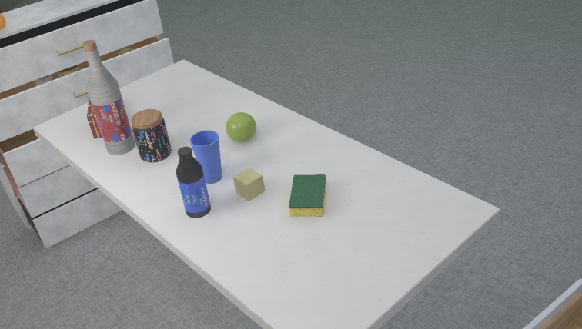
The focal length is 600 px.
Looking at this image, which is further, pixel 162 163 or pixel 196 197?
pixel 162 163

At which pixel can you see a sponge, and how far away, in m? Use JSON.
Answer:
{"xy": [308, 195], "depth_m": 1.293}

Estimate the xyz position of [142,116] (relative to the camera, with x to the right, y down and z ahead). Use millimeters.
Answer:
(-366, -119, 1462)

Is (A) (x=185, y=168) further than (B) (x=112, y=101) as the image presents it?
No

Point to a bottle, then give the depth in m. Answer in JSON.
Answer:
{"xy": [108, 104], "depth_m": 1.455}

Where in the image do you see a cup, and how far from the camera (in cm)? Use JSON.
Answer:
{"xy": [208, 154], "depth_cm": 134.8}

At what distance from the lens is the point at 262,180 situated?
134.2 cm

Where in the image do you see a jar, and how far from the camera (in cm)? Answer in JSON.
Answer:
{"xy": [151, 135], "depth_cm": 144.7}

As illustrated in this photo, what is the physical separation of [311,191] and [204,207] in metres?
0.24

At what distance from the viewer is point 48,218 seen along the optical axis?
2.24 meters

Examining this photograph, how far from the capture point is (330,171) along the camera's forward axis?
4.608 ft

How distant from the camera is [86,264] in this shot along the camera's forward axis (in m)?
2.22

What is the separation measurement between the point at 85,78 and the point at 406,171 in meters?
1.32

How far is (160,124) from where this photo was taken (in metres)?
1.46

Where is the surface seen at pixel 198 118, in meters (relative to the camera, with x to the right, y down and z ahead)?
(-0.259, -0.128, 1.654)

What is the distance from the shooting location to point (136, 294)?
81.75 inches

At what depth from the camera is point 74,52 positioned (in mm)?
2123

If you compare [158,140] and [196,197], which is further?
[158,140]

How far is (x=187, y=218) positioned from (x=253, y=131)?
0.31 metres

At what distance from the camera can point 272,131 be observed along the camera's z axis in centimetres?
156.6

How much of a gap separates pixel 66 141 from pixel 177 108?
31.9 centimetres
